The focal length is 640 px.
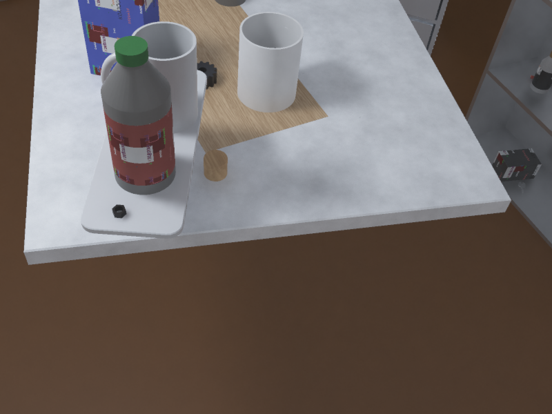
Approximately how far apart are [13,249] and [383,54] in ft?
4.244

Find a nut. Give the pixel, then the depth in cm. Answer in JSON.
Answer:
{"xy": [119, 208], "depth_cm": 67.9}

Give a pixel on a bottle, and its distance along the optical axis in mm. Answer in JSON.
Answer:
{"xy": [139, 120], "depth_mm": 617}

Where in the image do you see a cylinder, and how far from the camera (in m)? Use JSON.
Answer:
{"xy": [215, 165], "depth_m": 0.853}

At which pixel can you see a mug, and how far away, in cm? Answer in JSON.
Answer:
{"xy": [268, 65], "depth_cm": 90.6}

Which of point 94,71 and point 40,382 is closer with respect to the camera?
point 94,71

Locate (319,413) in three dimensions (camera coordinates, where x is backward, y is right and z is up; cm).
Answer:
(-163.1, 11.1, -52.2)

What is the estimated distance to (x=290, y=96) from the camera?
968mm

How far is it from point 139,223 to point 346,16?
0.657 meters

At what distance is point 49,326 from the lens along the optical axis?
173.1cm

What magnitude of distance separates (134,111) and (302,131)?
384 millimetres

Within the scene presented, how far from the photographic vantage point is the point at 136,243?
806 millimetres

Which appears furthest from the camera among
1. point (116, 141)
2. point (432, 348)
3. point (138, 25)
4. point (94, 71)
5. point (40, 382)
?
point (432, 348)

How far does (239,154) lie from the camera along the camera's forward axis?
910 millimetres

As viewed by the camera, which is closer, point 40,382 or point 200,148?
point 200,148

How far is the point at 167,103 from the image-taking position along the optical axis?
24.74 inches

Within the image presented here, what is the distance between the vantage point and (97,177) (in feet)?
2.325

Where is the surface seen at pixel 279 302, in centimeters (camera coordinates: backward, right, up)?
(-183.4, 1.1, -27.2)

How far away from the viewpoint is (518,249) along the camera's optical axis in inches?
79.80

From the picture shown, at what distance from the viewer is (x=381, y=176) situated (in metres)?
0.903

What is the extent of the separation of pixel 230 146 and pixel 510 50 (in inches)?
57.26
